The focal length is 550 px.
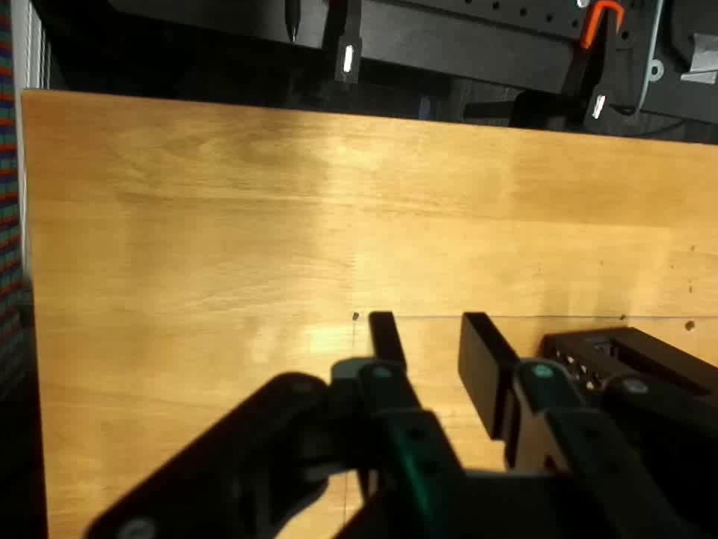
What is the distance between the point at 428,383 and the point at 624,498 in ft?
1.18

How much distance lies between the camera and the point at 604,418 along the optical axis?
0.10 meters

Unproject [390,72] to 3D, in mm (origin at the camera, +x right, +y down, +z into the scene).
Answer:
(27, -176, 492)

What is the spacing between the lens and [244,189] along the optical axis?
36.5 cm

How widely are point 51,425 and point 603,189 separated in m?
0.44

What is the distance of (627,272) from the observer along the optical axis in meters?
0.46

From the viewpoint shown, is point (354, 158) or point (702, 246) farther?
point (702, 246)

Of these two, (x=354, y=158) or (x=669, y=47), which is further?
(x=669, y=47)

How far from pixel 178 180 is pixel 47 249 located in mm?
95

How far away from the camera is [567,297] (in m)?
0.45

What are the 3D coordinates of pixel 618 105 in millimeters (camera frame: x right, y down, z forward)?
(239, -152, 521)

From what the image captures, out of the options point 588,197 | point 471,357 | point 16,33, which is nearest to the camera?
point 471,357

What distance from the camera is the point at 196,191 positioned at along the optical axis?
0.36 meters

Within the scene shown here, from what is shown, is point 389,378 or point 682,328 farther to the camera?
point 682,328

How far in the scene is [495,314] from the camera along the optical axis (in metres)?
0.44

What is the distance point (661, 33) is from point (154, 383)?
53.2cm

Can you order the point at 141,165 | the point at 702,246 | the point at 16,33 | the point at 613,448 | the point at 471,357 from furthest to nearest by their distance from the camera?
the point at 16,33
the point at 702,246
the point at 141,165
the point at 471,357
the point at 613,448

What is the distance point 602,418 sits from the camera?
0.341 feet

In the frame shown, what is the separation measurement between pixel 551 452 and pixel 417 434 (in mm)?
24

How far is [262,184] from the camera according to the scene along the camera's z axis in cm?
36.7

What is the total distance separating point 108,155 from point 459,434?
0.34 metres

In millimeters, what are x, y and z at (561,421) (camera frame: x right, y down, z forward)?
(37, 28, 102)

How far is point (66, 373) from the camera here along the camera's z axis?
0.37m
